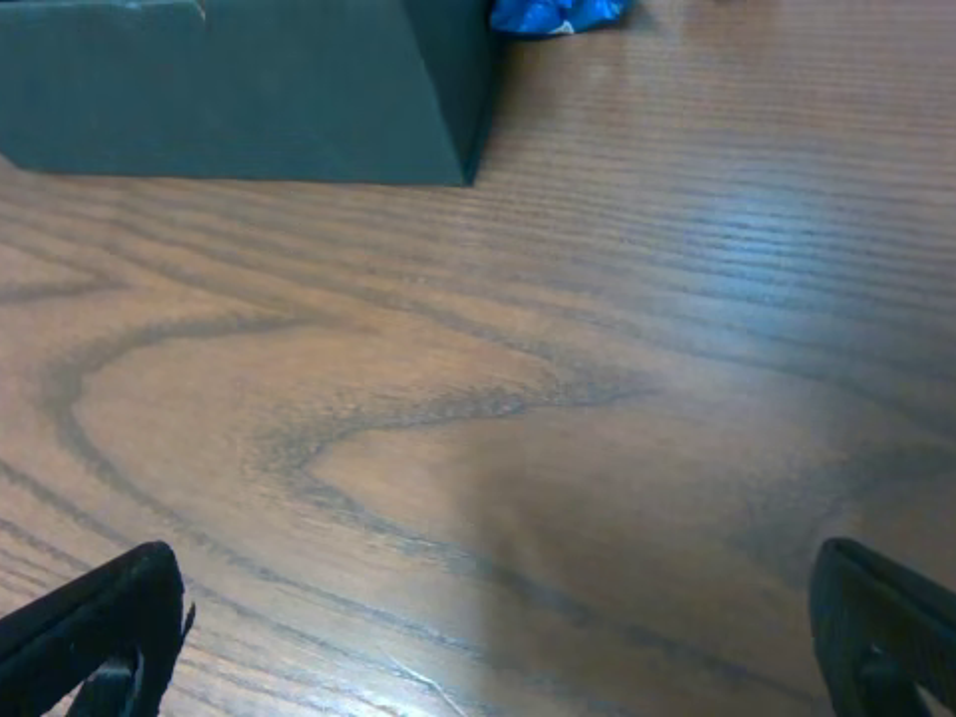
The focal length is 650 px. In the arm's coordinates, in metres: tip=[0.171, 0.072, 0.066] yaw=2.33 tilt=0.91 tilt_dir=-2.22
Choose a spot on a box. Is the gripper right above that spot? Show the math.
Box: pixel (325, 90)
Where the gripper would land: (546, 630)
Error right in the picture ≈ -0.055 m
Error up in the picture ≈ 0.146 m
Picture right, in the arm's axes = (cos(yaw), sin(yaw)) = (cos(2.33), sin(2.33)) = (-0.688, 0.725)
Picture up, in the arm's axes = (-sin(yaw), cos(yaw)) = (-0.725, -0.688)
Move = error right · picture right + error up · picture up = -0.055 · (-0.688, 0.725) + 0.146 · (-0.725, -0.688) = (-0.068, -0.140) m
Goal = tip + move = (0.171, 0.072) + (-0.068, -0.140) = (0.103, -0.068) m
Length of the move = √((-0.068)² + (-0.140)²) = 0.156 m
Lined up (within 0.02 m)? 0.156 ≥ 0.02, so no
